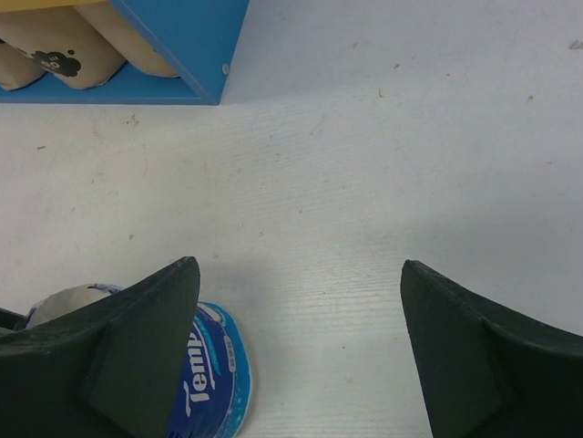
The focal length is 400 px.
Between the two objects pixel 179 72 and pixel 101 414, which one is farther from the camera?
pixel 179 72

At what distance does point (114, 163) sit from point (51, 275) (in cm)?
12.4

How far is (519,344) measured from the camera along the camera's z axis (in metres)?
0.07

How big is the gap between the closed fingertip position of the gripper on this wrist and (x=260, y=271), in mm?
170

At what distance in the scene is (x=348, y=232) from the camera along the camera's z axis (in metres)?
0.30

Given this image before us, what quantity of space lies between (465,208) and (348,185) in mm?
89

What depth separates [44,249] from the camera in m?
0.41

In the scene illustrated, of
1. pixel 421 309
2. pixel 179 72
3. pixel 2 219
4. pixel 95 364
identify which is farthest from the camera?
pixel 2 219

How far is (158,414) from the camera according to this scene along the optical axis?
10.9 cm

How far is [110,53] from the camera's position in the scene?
405 millimetres

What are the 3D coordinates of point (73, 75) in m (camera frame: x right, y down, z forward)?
(-0.223, -0.147, 0.409)

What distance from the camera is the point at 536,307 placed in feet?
0.80

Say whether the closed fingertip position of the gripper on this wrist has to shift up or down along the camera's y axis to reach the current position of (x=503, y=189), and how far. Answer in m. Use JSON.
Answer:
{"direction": "up", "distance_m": 0.039}

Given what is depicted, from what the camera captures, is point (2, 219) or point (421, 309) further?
point (2, 219)

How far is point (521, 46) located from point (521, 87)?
0.120 ft

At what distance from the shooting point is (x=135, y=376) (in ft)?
0.31

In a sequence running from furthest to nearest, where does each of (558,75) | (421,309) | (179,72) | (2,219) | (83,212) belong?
(2,219) > (83,212) > (179,72) > (558,75) > (421,309)

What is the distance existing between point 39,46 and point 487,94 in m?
0.40

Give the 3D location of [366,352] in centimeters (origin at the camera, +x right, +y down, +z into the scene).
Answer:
(5.2, 9.2, 27.1)

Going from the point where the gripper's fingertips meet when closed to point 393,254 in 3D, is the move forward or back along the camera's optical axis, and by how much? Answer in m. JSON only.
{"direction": "forward", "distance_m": 0.134}

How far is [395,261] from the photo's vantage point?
11.09 inches

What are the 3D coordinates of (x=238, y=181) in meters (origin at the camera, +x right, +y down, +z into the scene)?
(-0.046, -0.033, 0.349)

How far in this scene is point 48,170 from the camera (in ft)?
1.44

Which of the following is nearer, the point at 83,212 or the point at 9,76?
the point at 83,212

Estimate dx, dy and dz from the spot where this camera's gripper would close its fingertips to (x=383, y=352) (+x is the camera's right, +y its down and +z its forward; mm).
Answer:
(60, 73, 118)

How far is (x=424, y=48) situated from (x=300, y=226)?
0.594 feet

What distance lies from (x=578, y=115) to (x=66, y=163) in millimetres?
473
